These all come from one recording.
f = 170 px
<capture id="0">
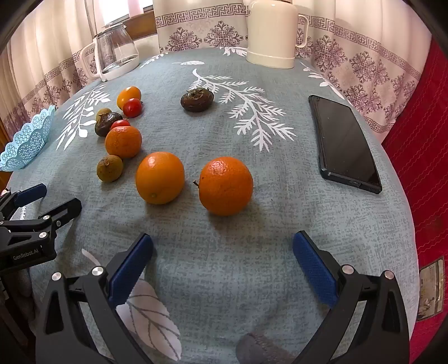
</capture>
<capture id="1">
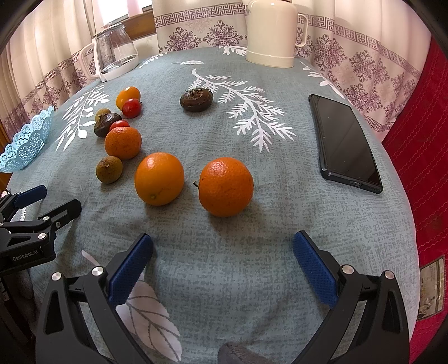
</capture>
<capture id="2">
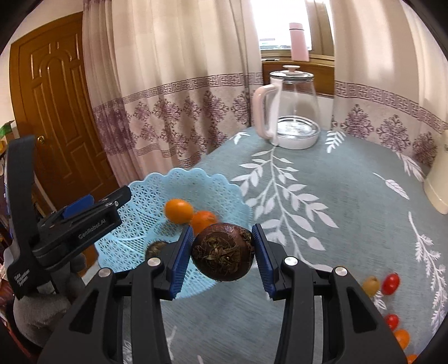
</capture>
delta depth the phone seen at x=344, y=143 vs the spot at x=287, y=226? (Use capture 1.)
The phone seen at x=344, y=143 is farther by 41 mm.
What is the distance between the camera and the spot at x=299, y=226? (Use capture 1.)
I'd estimate 110 mm.
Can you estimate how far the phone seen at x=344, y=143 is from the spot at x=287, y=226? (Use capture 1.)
About 123 mm, straight-line.
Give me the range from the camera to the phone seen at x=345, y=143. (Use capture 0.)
It's roughly 153 mm from the lens.
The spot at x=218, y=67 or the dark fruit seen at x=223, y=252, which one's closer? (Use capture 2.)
The dark fruit seen at x=223, y=252 is closer.
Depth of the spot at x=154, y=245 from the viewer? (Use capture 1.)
Roughly 105 mm.
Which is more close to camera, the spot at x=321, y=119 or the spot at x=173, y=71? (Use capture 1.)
The spot at x=321, y=119.
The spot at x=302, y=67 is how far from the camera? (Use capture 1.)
The spot at x=302, y=67 sits about 322 mm away.
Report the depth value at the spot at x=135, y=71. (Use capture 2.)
The spot at x=135, y=71 sits about 804 mm away.
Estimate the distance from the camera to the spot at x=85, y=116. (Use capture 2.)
The camera is 1133 mm from the spot at x=85, y=116.
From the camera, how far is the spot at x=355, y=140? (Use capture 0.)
The spot at x=355, y=140 sits about 156 mm away.
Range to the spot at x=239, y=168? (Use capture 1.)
That's 104 mm.
